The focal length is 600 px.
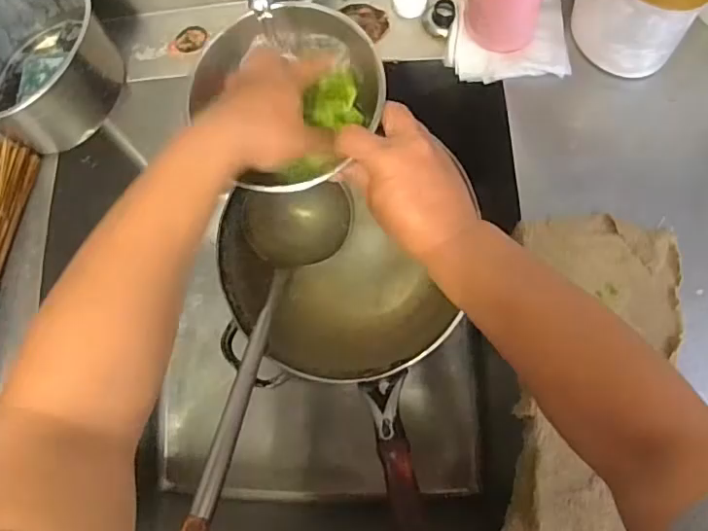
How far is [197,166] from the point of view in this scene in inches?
14.97

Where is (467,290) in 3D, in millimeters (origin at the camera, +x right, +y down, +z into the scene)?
(81, 19, 428)

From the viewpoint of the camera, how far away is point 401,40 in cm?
64.1

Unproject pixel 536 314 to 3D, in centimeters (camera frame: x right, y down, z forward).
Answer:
(12.4, 3.6, 39.7)

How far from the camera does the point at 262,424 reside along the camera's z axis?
0.908 metres

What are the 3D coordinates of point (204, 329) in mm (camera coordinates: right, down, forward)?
(-235, 105, 931)

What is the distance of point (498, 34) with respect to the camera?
590 mm

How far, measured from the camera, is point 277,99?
430 millimetres

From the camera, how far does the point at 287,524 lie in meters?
1.129

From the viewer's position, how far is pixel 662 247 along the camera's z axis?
0.551 meters

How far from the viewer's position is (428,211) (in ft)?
1.443

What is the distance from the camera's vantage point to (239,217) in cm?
66.7
